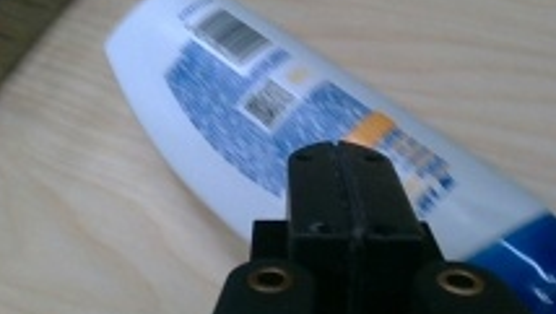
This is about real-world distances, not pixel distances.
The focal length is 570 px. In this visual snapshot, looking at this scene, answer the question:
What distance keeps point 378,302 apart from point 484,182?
0.243 feet

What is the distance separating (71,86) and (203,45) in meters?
0.078

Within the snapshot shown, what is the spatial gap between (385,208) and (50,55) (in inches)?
8.01

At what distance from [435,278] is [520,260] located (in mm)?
57

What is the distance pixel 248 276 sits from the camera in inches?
2.82

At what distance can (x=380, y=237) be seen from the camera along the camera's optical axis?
0.244ft

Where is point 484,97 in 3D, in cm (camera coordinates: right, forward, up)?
(7.2, 19.6, 2.1)

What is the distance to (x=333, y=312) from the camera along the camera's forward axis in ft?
0.252

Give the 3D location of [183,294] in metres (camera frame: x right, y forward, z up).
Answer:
(-0.030, 0.178, -0.043)

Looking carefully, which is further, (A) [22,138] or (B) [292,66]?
(A) [22,138]

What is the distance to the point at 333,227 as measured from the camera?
0.078 m

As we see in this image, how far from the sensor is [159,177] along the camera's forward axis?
0.661ft

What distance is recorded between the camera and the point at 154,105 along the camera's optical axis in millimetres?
182

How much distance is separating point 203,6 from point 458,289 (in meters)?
0.149

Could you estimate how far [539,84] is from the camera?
0.640 feet

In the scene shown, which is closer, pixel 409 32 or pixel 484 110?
pixel 484 110

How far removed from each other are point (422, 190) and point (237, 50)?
77mm

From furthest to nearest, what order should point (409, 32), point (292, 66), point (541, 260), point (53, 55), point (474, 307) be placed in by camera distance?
point (53, 55)
point (409, 32)
point (292, 66)
point (541, 260)
point (474, 307)

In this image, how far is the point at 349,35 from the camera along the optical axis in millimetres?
221

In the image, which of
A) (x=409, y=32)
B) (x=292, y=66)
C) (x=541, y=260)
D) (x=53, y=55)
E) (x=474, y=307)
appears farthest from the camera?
(x=53, y=55)

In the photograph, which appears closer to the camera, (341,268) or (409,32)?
(341,268)

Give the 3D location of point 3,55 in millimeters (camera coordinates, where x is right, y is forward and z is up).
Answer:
(-112, 229, 41)

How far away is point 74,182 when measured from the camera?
20.6 centimetres
